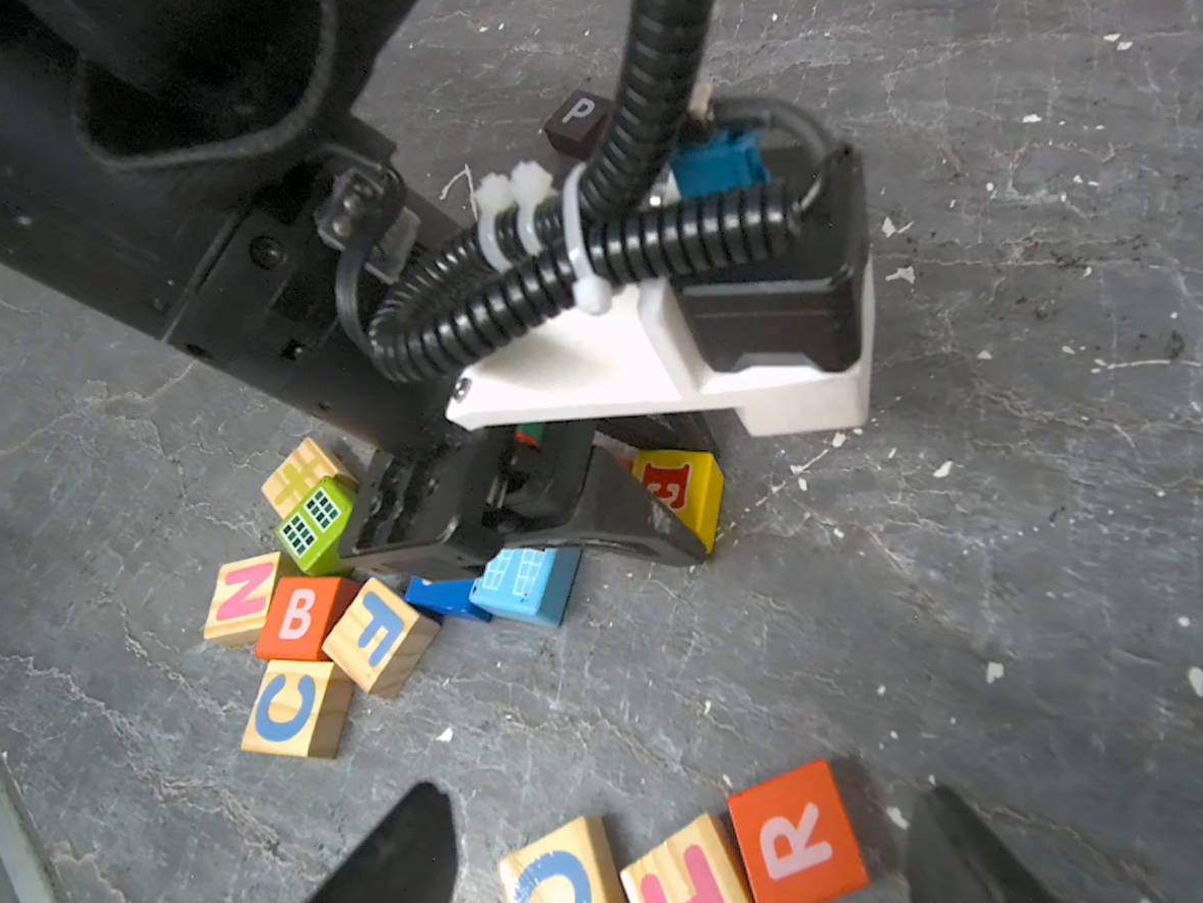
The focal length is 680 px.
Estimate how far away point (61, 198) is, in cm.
11.7
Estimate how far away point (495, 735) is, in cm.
23.2
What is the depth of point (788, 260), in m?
0.104
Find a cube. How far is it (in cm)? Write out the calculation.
Location: (789, 816)
Edges: (744, 861), (850, 823)
Size in the image = sqrt((850 - 744)**2 + (861 - 823)**2) = 113 px
Physical size ~ 3.0 cm
Depth = focal length * physical size / size in the image = 680 * 3.0 / 113 = 18.1 cm
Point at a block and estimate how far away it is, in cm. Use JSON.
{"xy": [558, 879], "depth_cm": 19.4}
